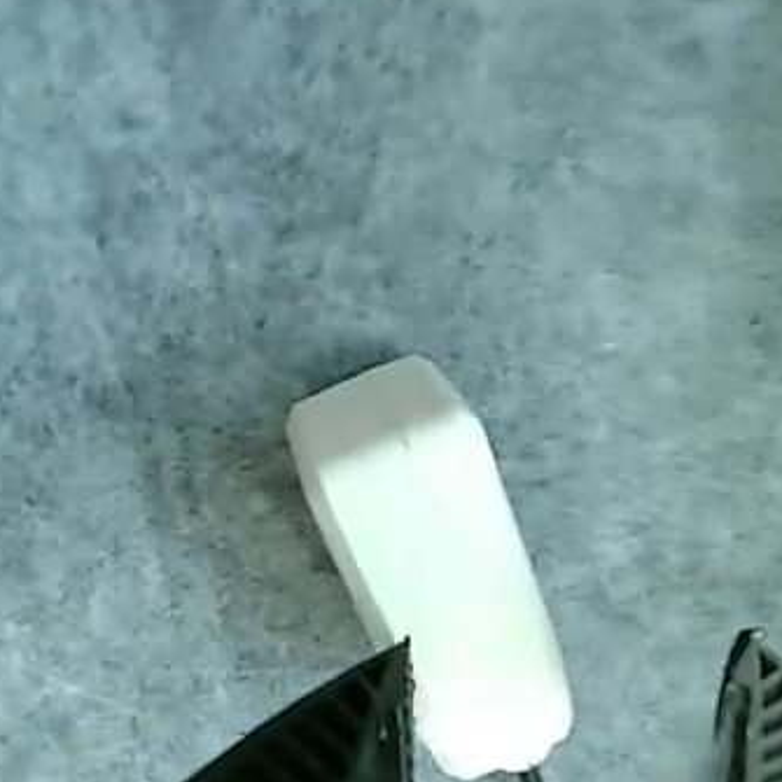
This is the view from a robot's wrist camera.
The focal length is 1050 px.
Q1. The length of the white rectangular plastic outlet socket near (421, 554) is what in millimeters? No need to be exact. Just the number.
A1. 56

Q2. With the gripper opened to 40 mm, will the white rectangular plastic outlet socket near (421, 554) fit between the fingers? Return a boolean.
A2. True

